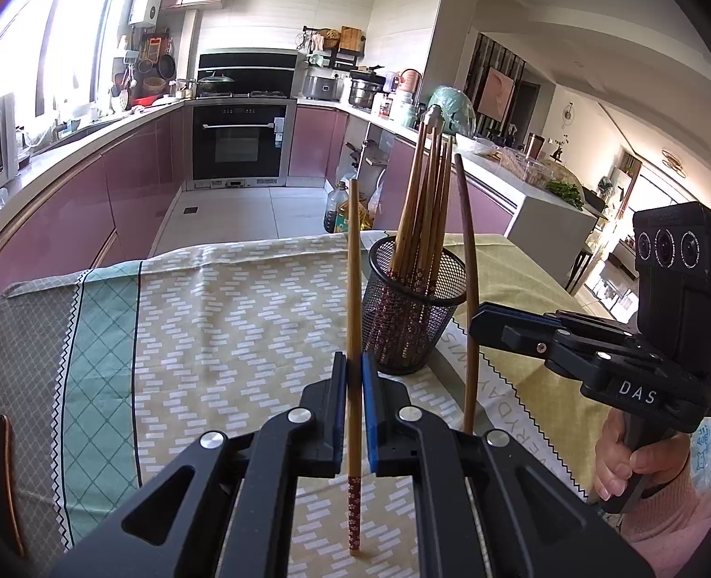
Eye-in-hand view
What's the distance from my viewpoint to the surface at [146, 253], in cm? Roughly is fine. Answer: Depth: 119 centimeters.
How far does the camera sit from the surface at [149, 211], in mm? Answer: 1211 millimeters.
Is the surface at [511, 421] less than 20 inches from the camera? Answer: Yep.
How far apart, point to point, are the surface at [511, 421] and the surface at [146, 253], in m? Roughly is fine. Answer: ~1.60 meters
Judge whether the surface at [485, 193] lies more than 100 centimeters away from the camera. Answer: Nope.
